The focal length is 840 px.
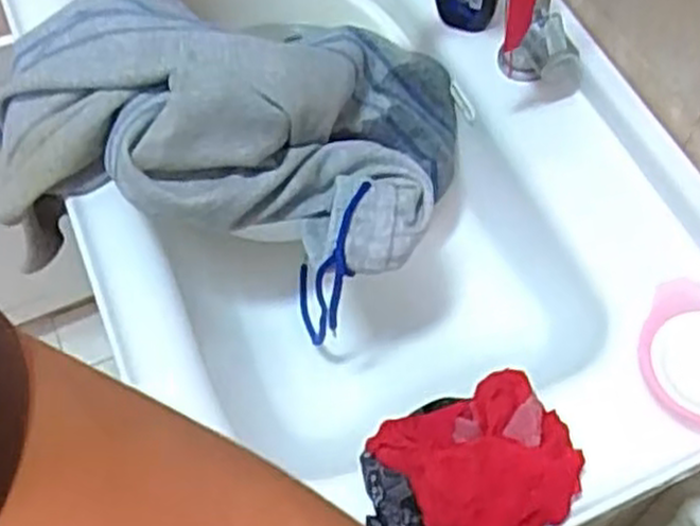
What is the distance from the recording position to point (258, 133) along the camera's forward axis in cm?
64.6

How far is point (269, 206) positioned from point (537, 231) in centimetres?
27.0

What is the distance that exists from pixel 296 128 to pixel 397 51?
0.19 m

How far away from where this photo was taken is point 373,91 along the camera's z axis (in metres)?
0.81

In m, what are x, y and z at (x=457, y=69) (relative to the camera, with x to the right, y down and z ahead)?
(0.110, -0.198, 0.848)

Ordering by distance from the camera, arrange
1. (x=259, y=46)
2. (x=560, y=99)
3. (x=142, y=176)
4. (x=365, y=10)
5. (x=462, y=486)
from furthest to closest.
(x=365, y=10) → (x=560, y=99) → (x=259, y=46) → (x=142, y=176) → (x=462, y=486)

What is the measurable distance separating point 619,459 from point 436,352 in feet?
0.75

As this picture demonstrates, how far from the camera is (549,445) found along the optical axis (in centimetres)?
59.2

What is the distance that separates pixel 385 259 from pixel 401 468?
0.511ft

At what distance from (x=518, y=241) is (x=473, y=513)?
33.0 centimetres

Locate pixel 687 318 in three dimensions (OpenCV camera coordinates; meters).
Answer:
(0.261, 0.043, 0.633)

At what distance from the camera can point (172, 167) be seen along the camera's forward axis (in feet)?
2.08

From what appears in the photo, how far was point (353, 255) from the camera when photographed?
64.3 cm

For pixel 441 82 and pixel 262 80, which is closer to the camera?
pixel 262 80

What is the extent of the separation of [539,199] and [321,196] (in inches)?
8.80

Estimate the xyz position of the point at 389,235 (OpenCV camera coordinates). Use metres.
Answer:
(0.031, -0.021, 0.643)

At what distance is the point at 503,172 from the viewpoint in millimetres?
828

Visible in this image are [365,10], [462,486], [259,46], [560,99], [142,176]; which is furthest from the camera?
[365,10]

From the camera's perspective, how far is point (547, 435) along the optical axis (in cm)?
60.1

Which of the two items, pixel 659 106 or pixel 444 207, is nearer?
pixel 659 106

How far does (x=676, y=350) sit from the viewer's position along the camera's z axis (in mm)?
627

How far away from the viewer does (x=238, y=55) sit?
0.68 meters

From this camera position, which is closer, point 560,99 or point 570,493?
point 570,493
